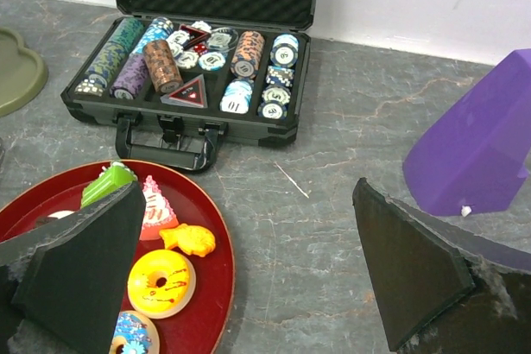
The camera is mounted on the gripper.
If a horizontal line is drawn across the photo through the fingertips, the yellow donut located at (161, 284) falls below it.
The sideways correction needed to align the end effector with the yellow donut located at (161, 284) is 9.3 centimetres left.
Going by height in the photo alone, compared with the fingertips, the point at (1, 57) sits higher.
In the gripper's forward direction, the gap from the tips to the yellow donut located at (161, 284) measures 5.3 centimetres.
